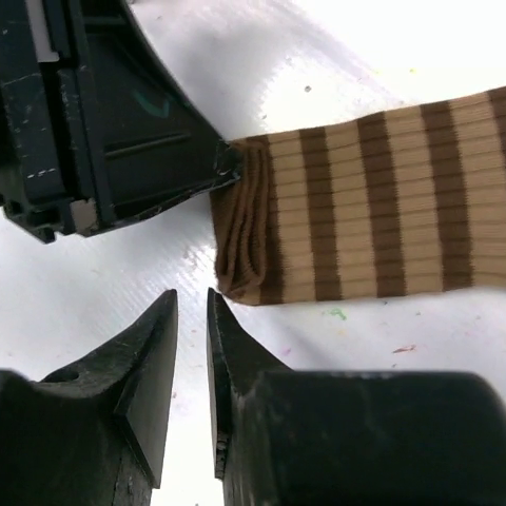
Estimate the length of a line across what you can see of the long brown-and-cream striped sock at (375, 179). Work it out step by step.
True size ≈ 7.7 cm
Opposite edges: (371, 115), (383, 296)
Size in the image = √((383 - 371)² + (296 - 115)²) = 181 px
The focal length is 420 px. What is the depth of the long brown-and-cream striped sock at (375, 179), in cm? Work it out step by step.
Distance = focal length × true size / size in the image = 420 × 7.7 / 181 = 17.9 cm
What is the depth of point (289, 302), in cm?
19.1
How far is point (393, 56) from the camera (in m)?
0.175
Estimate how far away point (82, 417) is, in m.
0.046
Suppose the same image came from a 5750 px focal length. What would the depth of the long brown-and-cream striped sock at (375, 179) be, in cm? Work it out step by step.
Distance = focal length × true size / size in the image = 5750 × 7.7 / 181 = 244.6 cm
